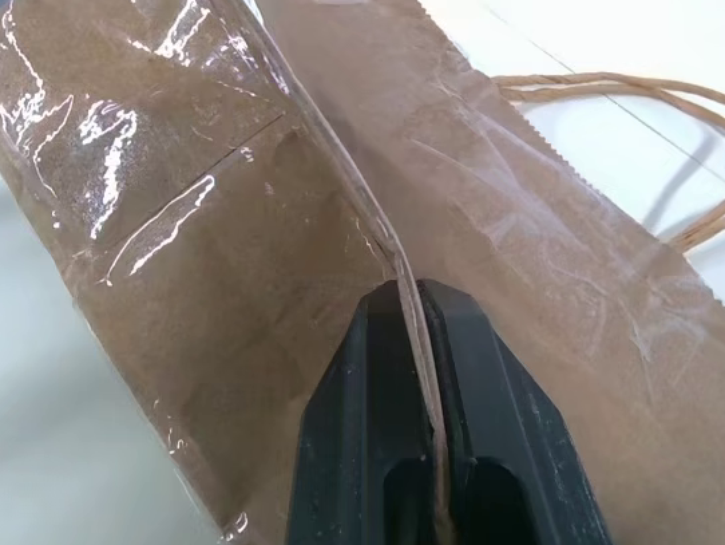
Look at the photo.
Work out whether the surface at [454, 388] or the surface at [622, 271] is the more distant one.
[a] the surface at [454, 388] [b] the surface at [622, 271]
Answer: [b]
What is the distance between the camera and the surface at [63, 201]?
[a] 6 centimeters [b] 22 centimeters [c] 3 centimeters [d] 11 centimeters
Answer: [d]
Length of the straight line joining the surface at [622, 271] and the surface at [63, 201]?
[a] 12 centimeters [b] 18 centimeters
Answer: [a]
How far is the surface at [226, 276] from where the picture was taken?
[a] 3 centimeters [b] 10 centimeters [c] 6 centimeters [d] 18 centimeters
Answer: [b]
